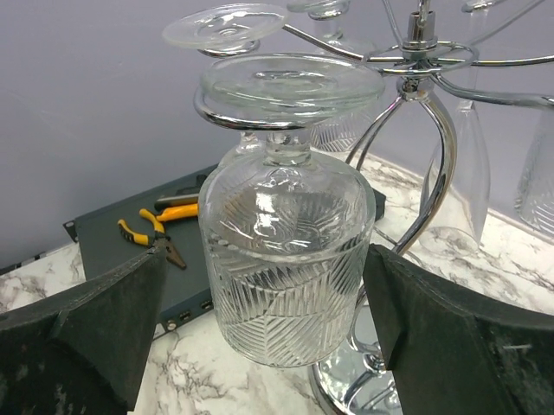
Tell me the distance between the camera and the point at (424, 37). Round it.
about 17 centimetres
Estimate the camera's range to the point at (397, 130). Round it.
about 67 centimetres
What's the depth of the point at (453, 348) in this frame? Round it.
about 8 centimetres
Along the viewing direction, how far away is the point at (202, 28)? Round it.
about 19 centimetres
